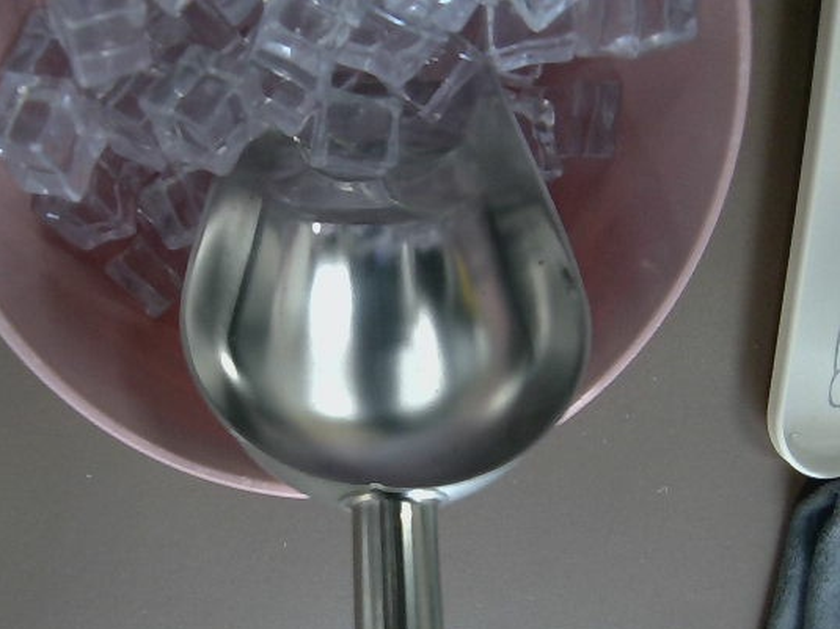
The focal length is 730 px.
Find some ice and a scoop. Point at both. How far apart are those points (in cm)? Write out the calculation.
Ice: at (102, 30), depth ≈ 18.4 cm
Scoop: at (388, 328), depth ≈ 14.3 cm
Gap in the image plane ≈ 10.5 cm
Depth gap = 18.4 - 14.3 = 4.1 cm
Total distance = √(gap in the image plane² + depth gap²) = √(10.5² + 4.1²) = 11.3 cm
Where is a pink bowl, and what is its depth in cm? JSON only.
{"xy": [639, 210], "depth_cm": 20.6}
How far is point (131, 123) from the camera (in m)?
0.195
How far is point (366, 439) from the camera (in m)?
0.138
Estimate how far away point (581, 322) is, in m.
0.152
